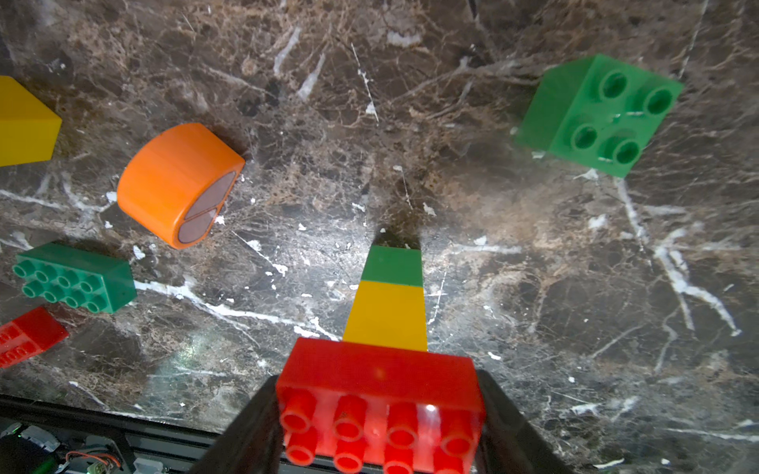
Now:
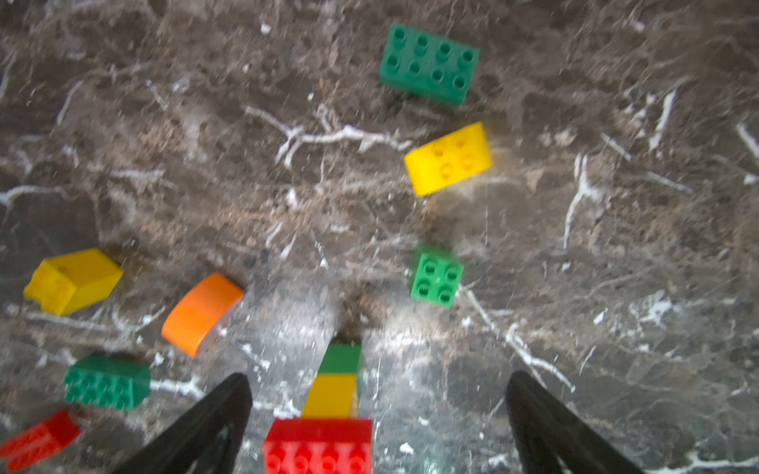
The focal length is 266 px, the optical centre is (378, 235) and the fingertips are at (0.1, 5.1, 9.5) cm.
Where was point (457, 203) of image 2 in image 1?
out of view
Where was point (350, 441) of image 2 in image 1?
[440, 395]
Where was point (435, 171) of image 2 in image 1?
out of view
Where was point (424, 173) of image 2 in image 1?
out of view
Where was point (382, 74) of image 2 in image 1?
out of view
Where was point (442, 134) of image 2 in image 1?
out of view
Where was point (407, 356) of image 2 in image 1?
[488, 270]
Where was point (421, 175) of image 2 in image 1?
out of view
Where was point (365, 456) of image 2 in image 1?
[470, 427]
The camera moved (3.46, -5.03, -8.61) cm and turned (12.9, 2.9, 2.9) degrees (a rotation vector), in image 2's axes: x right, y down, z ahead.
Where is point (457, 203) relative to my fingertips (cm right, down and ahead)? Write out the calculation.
Match in image 1: out of view, so can't triangulate
Estimated depth ≈ 22.0 cm
Right of the camera ≈ 6.5 cm
Down from the camera ≈ -2.5 cm
Offset = (right, down, depth) − fingertips = (6.5, -2.5, 22.0) − (0.1, 5.1, 9.5) = (6.4, -7.6, 12.5) cm
If I closed now, would that point be between the fingertips? no
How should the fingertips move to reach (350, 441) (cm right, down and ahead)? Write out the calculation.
Match in image 1: (440, 395)
Lens distortion: small
With the camera's turn undone = (440, 395) rotated by (-12.9, -2.9, -2.9) degrees = (447, 484)
Parallax in x = 447 − 350 = 97 px
Pixels from centre = 447 − 378 = 69 px
Depth = (focal length × move right − pixels from centre × move ahead) / parallax = (266 × 3.46 − 69 × (-8.61)) / 97 = (920.36 − (-594.09)) / 97 = 1514.45 / 97 = 15.6 cm
Right of the camera ≈ -1.7 cm
Down from the camera ≈ 11.2 cm
Offset = (right, down, depth) − fingertips = (-1.7, 11.2, 15.6) − (0.1, 5.1, 9.5) = (-1.8, 6.1, 6.1) cm
If I closed now, would that point be between the fingertips? no
